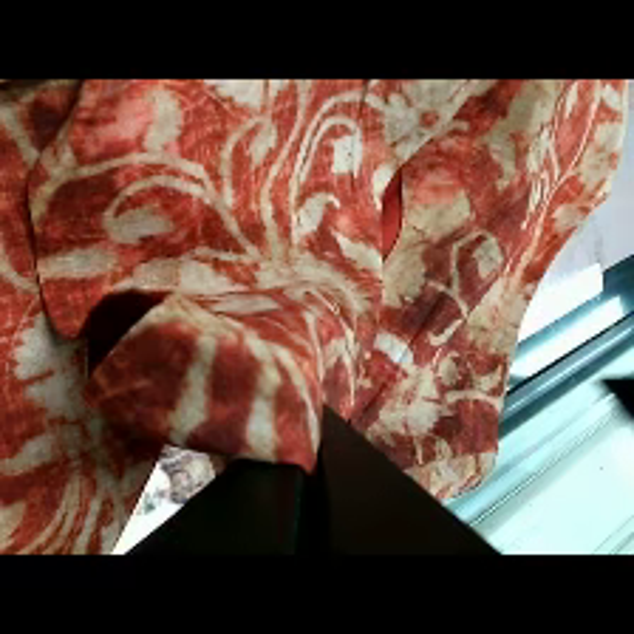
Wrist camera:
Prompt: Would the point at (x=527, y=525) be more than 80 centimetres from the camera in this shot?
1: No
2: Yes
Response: 1: No

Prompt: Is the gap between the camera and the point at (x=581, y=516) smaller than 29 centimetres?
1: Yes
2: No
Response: 2: No

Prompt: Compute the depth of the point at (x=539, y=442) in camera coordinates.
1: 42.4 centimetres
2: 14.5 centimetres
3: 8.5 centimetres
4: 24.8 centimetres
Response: 1: 42.4 centimetres

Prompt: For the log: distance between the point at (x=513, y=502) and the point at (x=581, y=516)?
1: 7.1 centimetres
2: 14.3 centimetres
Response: 1: 7.1 centimetres

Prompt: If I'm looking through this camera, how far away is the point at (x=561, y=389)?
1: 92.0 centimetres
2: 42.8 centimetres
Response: 2: 42.8 centimetres

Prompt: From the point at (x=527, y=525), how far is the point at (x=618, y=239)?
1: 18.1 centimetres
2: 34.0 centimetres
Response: 1: 18.1 centimetres

